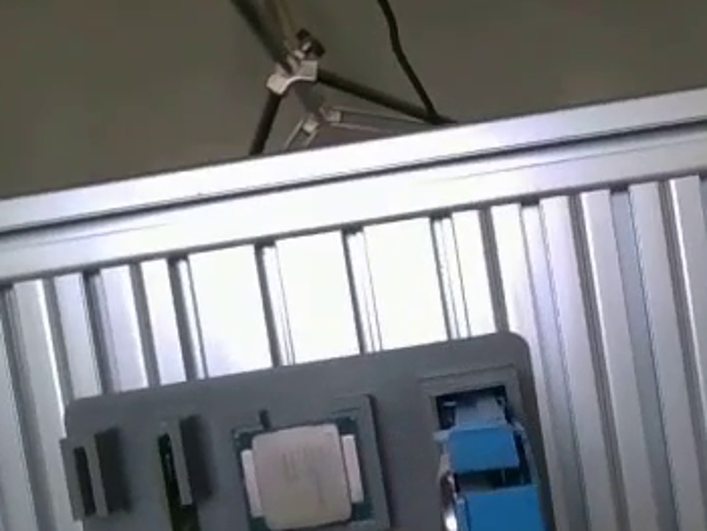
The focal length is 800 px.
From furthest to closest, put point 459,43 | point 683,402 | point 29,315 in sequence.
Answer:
point 459,43 → point 29,315 → point 683,402

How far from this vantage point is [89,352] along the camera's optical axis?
366 millimetres

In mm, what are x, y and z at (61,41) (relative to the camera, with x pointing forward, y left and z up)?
(1269, 425, 325)

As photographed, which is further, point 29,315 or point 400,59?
point 400,59

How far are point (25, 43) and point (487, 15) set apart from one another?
2.240 ft

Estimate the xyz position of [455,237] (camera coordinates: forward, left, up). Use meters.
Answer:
(0.353, -0.045, 0.012)

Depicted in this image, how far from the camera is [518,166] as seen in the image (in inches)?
13.95

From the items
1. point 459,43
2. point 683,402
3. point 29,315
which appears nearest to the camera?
point 683,402

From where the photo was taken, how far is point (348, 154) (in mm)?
362

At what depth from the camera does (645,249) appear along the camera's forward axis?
34.4 cm

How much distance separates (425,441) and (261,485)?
0.233 ft

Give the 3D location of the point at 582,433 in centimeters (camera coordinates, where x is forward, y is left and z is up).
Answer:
(33.8, -10.0, -7.3)

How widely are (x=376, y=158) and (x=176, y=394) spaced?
135mm

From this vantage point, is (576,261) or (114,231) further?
(114,231)

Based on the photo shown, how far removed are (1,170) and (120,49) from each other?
0.251 metres

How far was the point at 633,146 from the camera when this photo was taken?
350 millimetres

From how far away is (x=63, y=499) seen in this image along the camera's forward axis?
0.362m

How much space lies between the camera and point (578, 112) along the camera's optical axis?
0.352 metres

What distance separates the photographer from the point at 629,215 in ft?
1.141

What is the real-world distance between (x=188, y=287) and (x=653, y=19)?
3.329ft

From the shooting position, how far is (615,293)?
0.343m

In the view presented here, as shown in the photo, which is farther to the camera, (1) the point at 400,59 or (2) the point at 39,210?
(1) the point at 400,59

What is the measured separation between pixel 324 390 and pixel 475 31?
953 mm
